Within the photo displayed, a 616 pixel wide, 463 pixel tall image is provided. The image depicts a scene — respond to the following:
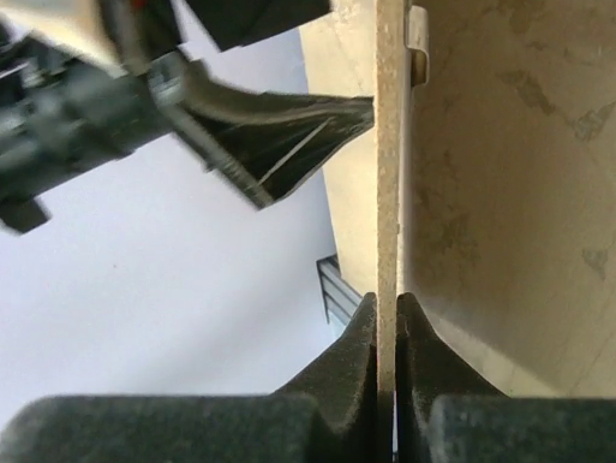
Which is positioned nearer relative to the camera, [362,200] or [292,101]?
[292,101]

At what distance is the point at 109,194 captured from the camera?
52.0cm

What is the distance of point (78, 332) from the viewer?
556 mm

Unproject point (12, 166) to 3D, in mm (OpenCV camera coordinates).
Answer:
(-140, -31, 278)

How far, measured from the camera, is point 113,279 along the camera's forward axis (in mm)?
551

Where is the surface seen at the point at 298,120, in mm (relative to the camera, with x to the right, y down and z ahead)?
(-4, -53, 259)

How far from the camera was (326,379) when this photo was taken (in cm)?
8.5

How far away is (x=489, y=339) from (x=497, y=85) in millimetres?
184

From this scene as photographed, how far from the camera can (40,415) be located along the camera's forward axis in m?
0.037

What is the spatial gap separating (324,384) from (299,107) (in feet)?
0.624

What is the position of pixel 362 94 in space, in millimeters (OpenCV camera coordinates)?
(44, -109, 418)

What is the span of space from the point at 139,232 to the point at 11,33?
0.287 m

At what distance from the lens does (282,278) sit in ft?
2.090

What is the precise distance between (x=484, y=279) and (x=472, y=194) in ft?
0.204

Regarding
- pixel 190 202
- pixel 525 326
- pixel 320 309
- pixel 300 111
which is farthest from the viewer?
pixel 320 309

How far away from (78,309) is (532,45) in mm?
480

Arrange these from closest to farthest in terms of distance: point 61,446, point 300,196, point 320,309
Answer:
point 61,446, point 300,196, point 320,309

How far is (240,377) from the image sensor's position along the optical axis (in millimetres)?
663

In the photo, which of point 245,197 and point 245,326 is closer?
point 245,197

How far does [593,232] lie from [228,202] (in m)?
0.400

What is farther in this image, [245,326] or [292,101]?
[245,326]

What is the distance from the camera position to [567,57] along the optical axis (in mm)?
226

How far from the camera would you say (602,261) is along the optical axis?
24.3 centimetres
